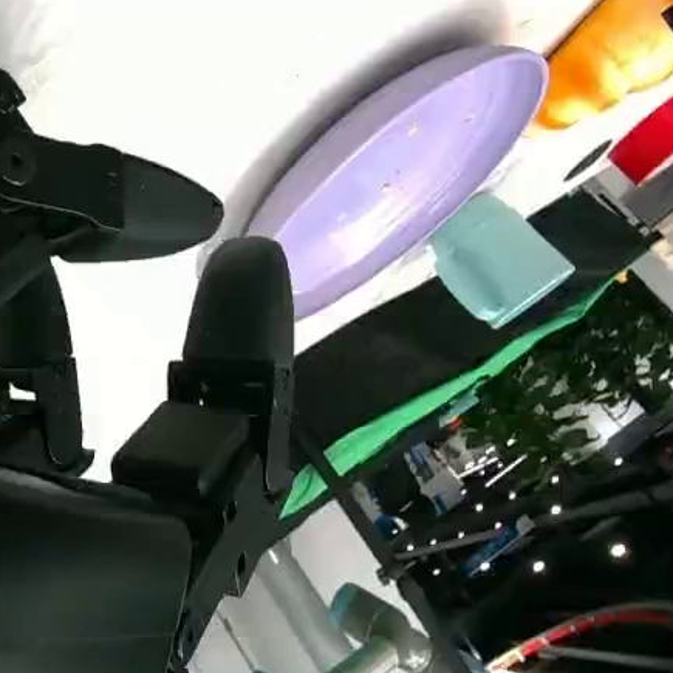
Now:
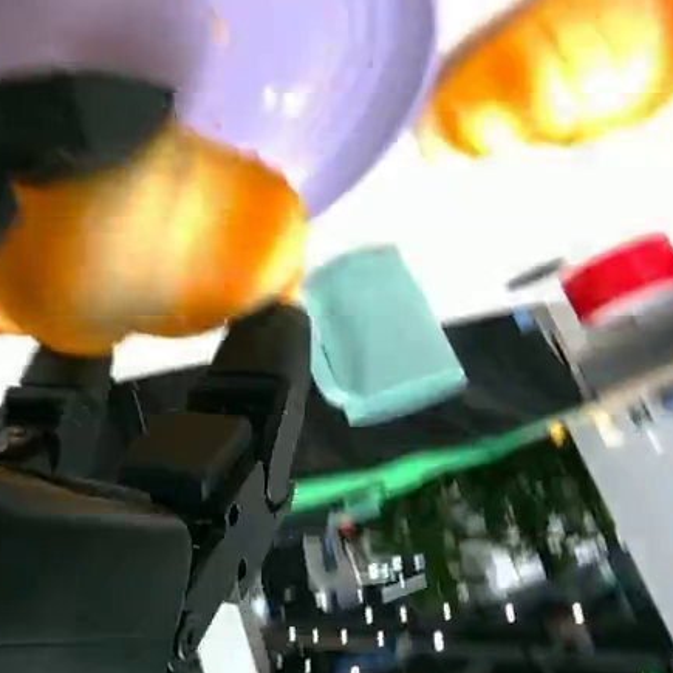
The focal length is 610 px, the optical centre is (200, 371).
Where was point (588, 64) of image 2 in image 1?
[634, 56]
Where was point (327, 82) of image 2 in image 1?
[466, 124]
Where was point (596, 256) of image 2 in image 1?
[635, 128]
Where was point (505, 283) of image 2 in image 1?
[564, 178]
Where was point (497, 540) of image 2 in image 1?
[589, 399]
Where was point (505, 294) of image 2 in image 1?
[564, 184]
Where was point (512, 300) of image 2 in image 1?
[569, 186]
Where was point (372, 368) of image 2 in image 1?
[505, 286]
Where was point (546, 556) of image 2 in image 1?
[643, 398]
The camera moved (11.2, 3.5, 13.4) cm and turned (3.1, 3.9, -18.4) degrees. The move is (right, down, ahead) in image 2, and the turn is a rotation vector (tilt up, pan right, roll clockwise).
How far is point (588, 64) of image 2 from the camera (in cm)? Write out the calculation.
In image 1: (634, 56)
Lens distortion: too large to triangulate
Depth by eye ≈ 20.8 cm
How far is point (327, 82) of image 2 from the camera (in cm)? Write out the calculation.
In image 1: (466, 124)
Lens distortion: small
Without the rotation = (466, 124) rotated by (-3.1, -3.9, 18.4) degrees = (470, 253)
Shift in y = 253 − 82 = 171 px
Pixels from centre = 253 − 371 = -118 px
Depth = (focal length × move down − pixels from centre × move ahead) ÷ shift = (610 × 3.5 − (-118) × 13.4) ÷ 171 = (2135 − (-1581.2)) ÷ 171 = 3716.2 ÷ 171 = 21.7 cm
